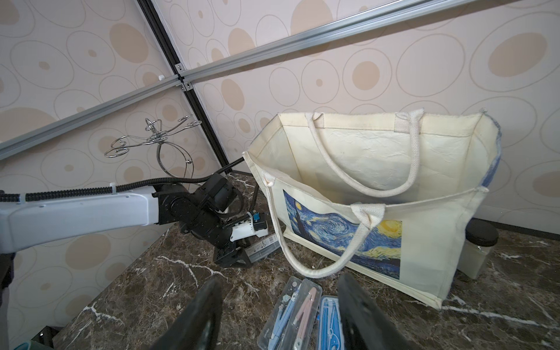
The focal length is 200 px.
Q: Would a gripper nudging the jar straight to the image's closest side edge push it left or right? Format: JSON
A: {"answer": "right"}
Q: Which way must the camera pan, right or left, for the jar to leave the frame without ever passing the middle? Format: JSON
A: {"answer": "left"}
